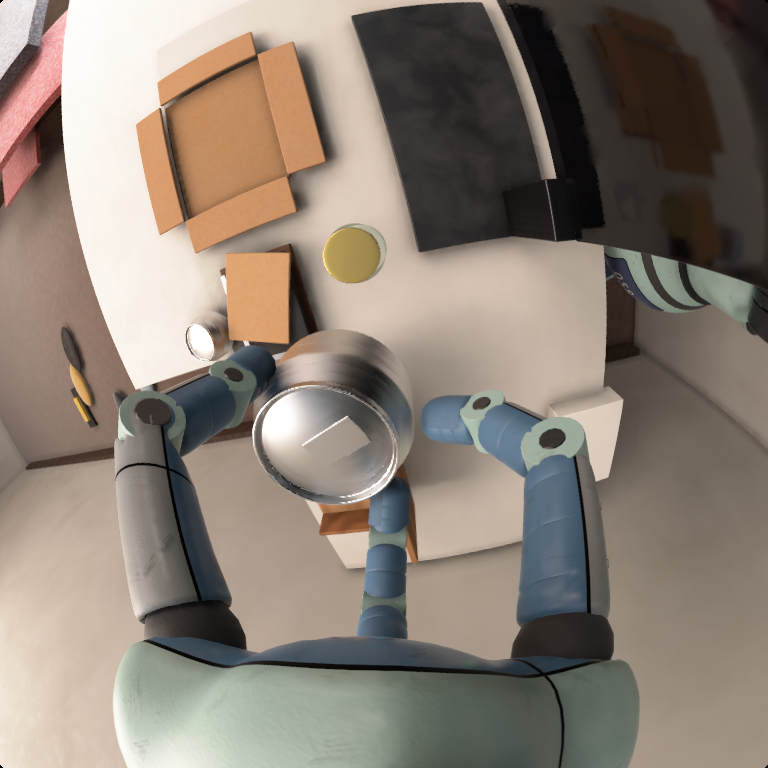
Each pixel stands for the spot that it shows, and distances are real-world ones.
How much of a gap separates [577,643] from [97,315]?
6.696ft

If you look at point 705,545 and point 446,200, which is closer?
point 446,200

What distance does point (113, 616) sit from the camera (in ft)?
1.903

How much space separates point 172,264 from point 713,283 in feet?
2.519

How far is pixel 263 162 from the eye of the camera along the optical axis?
0.330m

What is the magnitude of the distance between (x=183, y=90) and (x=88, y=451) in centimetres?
261.6

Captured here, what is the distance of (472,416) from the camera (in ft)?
0.338

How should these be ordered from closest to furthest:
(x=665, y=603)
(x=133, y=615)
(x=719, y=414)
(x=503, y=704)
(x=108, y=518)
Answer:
(x=503, y=704)
(x=665, y=603)
(x=133, y=615)
(x=719, y=414)
(x=108, y=518)

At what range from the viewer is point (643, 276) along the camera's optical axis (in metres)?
0.382

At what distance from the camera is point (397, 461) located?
121mm

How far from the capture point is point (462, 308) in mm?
422

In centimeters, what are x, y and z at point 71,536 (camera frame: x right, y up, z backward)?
(-151.6, -74.0, -93.1)

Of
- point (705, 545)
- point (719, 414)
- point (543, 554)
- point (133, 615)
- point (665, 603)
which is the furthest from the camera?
point (719, 414)

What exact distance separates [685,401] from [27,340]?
12.222 feet

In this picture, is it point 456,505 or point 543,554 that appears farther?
point 456,505

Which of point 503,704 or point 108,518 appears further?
point 108,518

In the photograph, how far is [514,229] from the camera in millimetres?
340

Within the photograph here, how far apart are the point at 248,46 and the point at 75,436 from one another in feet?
8.935

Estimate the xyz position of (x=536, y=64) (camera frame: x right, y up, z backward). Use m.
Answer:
(0.131, 0.274, -0.160)

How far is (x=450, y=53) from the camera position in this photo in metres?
0.250

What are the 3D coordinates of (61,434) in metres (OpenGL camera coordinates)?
(-2.577, -0.403, -1.671)

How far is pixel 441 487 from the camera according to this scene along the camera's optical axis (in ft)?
1.862

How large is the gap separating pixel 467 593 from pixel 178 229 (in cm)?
85.6
